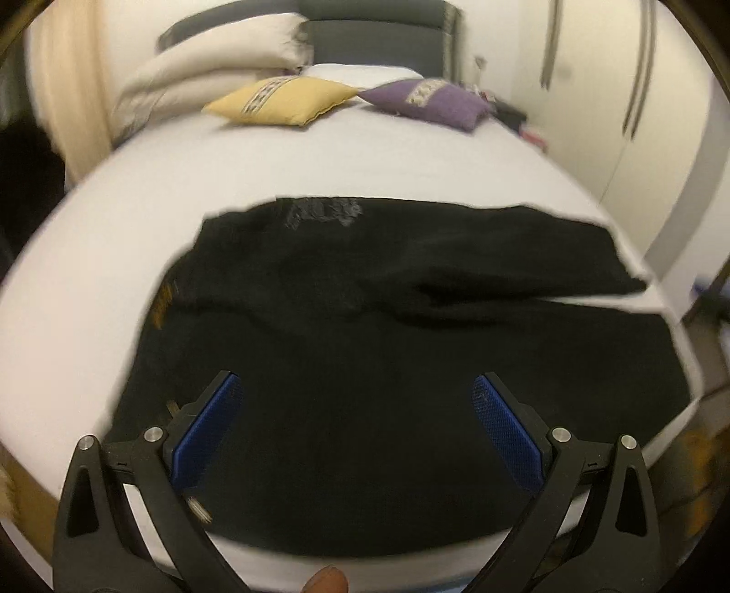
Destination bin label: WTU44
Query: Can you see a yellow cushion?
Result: Yes, there is a yellow cushion.
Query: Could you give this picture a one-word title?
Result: Bedroom
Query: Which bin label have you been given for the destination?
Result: WTU44
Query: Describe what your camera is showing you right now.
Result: A dark piece of clothing is spread out on a bed with a white cover, with pillows and cushions at the far end and my gripper's jaws at the bottom.
Query: Judging by depth only, is the surface at 372,238 nearer to the viewer than the surface at 244,132?
Result: Yes.
Query: What's the distance to the surface at 578,307 from the camera position (centimetres)? Answer in a sentence.
Result: The depth is 26.7cm.
